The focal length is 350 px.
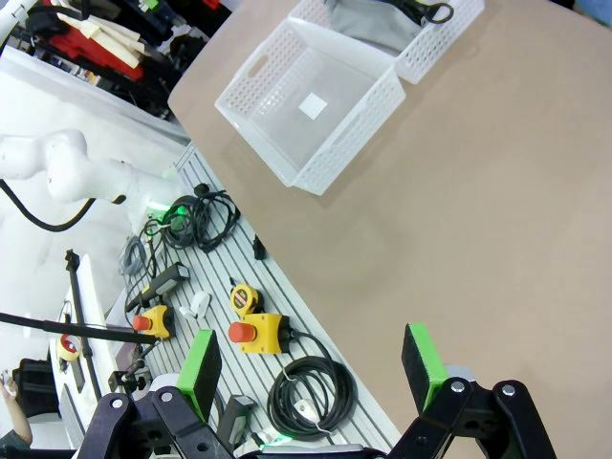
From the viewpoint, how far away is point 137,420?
0.282 ft

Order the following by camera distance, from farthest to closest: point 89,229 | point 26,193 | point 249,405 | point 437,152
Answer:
point 89,229 > point 26,193 > point 249,405 > point 437,152

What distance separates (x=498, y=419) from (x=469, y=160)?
0.36 meters

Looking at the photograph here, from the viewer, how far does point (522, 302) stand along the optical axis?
31.3cm

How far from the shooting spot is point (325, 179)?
1.571 ft

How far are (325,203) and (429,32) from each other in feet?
0.92

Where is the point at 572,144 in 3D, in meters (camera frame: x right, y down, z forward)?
(0.308, -0.105, 0.309)

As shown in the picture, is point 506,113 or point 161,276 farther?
point 161,276

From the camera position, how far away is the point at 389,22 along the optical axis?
0.47 m

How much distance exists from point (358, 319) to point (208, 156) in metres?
0.47

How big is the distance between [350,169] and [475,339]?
0.28m

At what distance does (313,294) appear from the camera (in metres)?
0.47

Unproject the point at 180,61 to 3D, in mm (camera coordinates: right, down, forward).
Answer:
(-1113, -1539, 2676)

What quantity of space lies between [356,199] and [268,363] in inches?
14.92

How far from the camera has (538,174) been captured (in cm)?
32.9

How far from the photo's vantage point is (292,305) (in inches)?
25.87

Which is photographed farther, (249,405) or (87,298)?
(87,298)

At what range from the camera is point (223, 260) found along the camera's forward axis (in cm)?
79.4

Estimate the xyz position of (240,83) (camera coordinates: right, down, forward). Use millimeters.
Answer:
(-121, -281, 594)

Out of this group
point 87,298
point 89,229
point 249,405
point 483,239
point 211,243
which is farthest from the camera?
point 89,229

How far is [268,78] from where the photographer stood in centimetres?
61.2

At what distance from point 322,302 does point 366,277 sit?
0.232ft

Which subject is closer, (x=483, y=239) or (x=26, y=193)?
(x=483, y=239)
